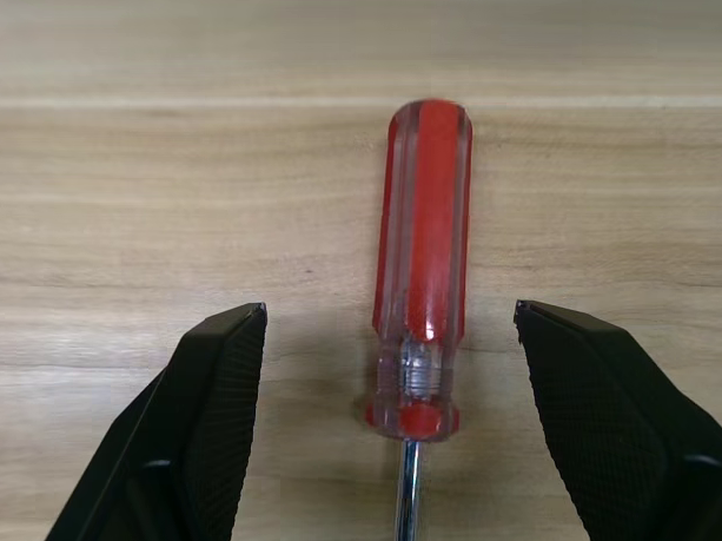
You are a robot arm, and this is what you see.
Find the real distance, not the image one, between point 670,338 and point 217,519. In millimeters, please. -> 123 mm
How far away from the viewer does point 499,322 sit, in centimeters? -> 12.8 cm
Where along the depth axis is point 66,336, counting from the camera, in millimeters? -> 127 mm
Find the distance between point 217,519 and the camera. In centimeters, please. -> 6.9 cm
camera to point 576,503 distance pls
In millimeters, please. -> 77 mm
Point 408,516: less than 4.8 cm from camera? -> no
